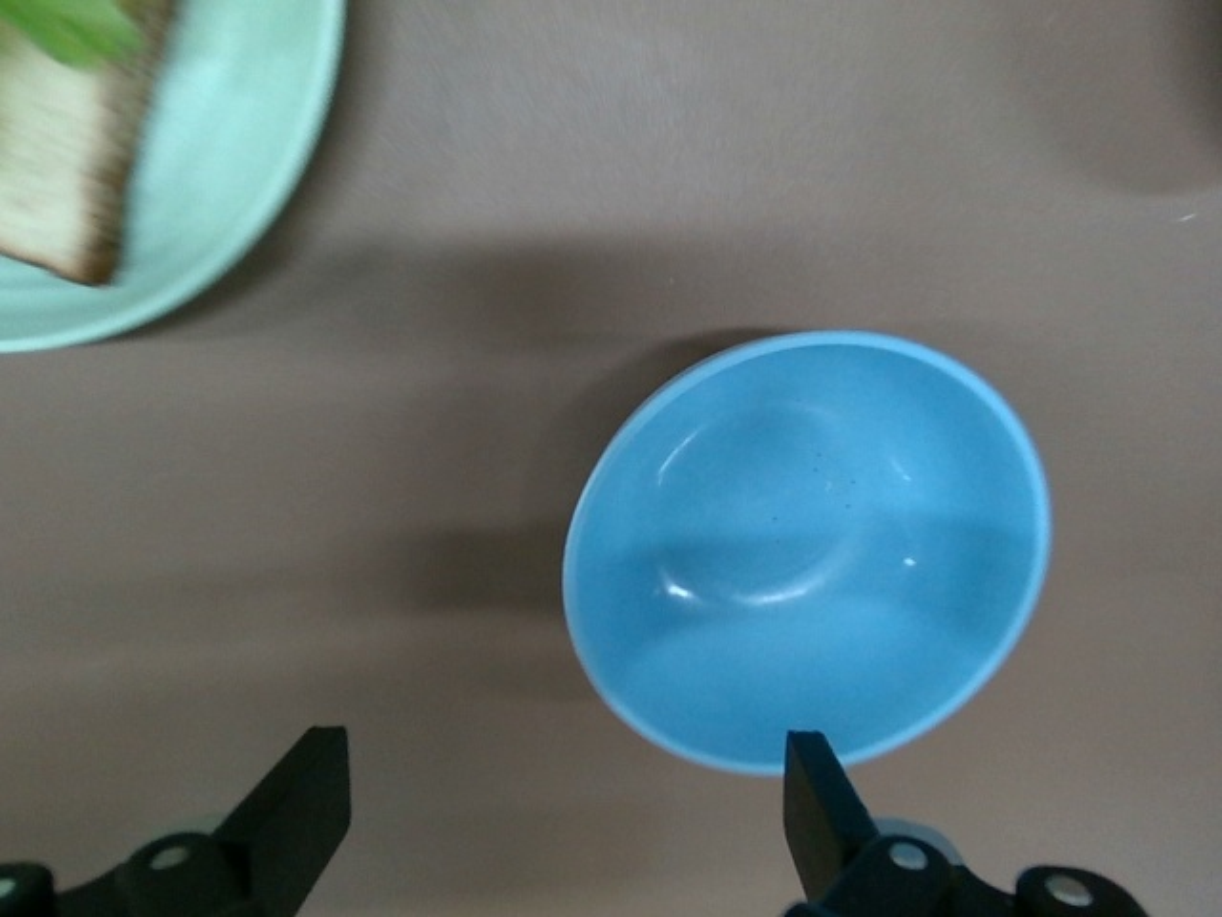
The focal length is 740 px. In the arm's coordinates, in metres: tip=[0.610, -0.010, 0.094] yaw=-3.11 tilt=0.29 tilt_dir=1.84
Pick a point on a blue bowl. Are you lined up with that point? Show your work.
Blue bowl: pixel (812, 530)
Spot straight below the gripper: (568, 649)
Offset right in the image ≈ 0.080 m
Offset up in the image ≈ 0.010 m
Image right, in the arm's axes = (cos(yaw), sin(yaw)) = (cos(-3.11), sin(-3.11)) = (-1.000, -0.032)
Image up, in the arm's axes = (-sin(yaw), cos(yaw)) = (0.032, -1.000)
Move = offset right · image right + offset up · image up = 0.080 · (-1.000, -0.032) + 0.010 · (0.032, -1.000) = (-0.080, -0.013) m
Goal = tip + move = (0.610, -0.010) + (-0.080, -0.013) = (0.530, -0.023) m
Length of the move = √((-0.080)² + (-0.013)²) = 0.081 m
Lined up (within 0.02 m)? 0.081 ≥ 0.02, so no
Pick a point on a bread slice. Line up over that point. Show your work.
Bread slice: pixel (69, 123)
Spot straight below the gripper: (568, 649)
Offset right in the image ≈ -0.114 m
Offset up in the image ≈ 0.134 m
Image right, in the arm's axes = (cos(yaw), sin(yaw)) = (cos(-3.11), sin(-3.11)) = (-1.000, -0.032)
Image up, in the arm's axes = (-sin(yaw), cos(yaw)) = (0.032, -1.000)
Move = offset right · image right + offset up · image up = -0.114 · (-1.000, -0.032) + 0.134 · (0.032, -1.000) = (0.118, -0.130) m
Goal = tip + move = (0.610, -0.010) + (0.118, -0.130) = (0.728, -0.140) m
Length of the move = √(0.118² + (-0.130)²) = 0.176 m
Lined up before the move (within 0.02 m)? 0.176 ≥ 0.02, so no
